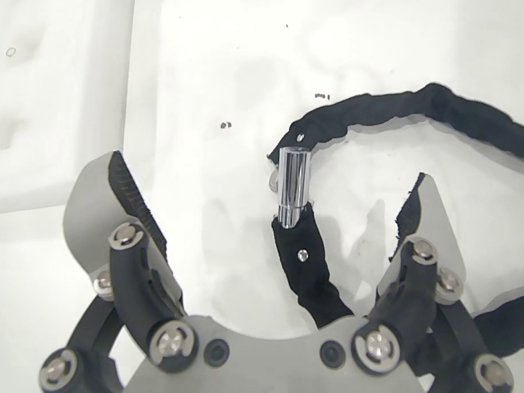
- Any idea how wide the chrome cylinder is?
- 1.9 cm
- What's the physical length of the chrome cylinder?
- 4.9 cm
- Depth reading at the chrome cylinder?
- 16.3 cm
